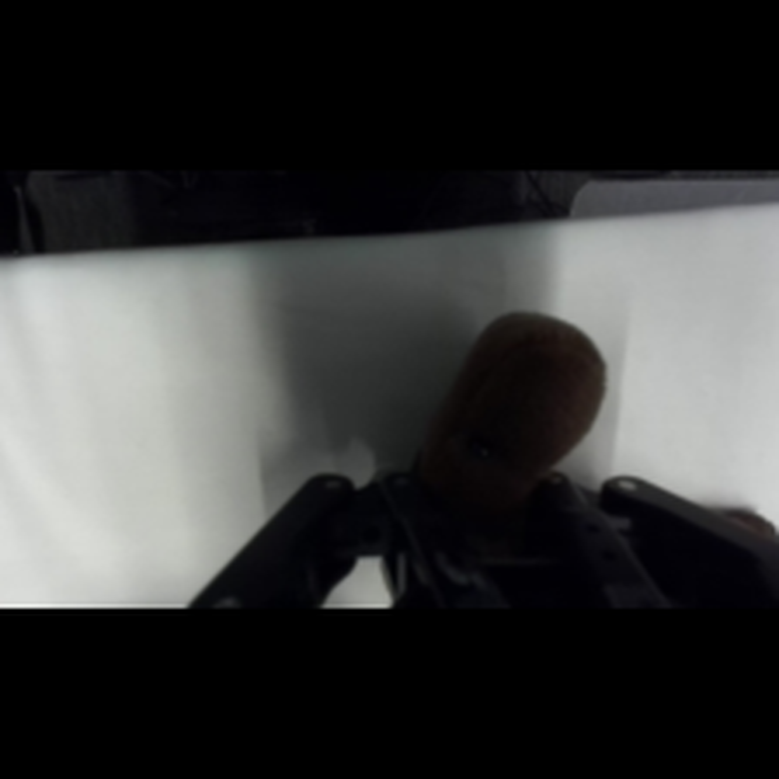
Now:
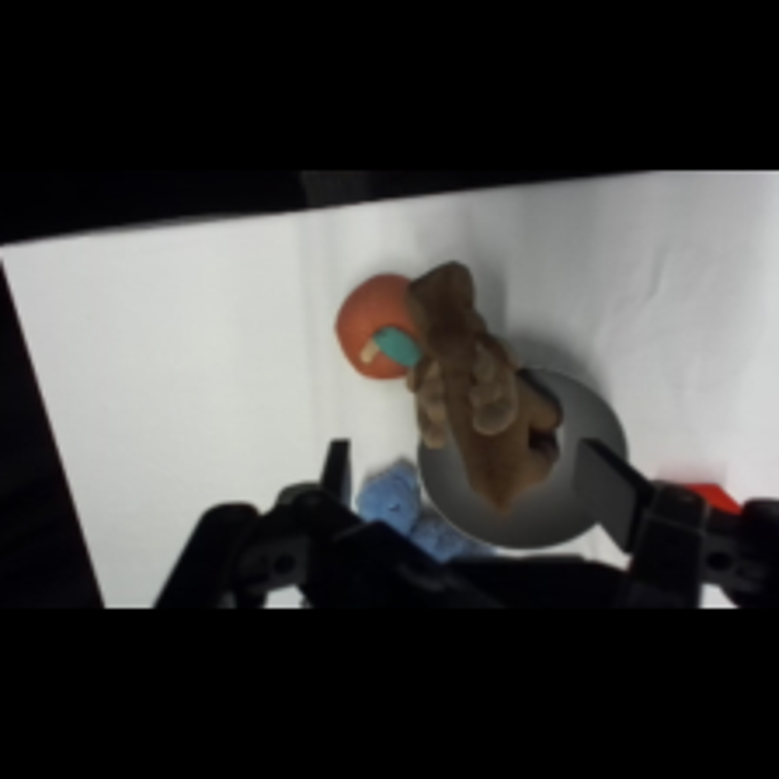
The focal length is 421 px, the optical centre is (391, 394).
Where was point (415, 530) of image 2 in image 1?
out of view
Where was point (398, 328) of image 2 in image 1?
out of view
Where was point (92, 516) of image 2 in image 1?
out of view
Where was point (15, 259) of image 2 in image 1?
out of view
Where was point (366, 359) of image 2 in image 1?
out of view
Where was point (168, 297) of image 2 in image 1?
out of view
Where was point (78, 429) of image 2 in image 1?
out of view
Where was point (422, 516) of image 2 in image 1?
out of view
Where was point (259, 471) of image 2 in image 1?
out of view
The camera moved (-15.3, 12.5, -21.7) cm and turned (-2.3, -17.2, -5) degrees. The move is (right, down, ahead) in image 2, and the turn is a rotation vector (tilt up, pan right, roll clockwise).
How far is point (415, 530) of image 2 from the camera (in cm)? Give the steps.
In image 1: out of view, so can't triangulate
Depth: about 42.4 cm
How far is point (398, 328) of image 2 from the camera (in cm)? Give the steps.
In image 1: out of view, so can't triangulate
Depth: about 35.1 cm
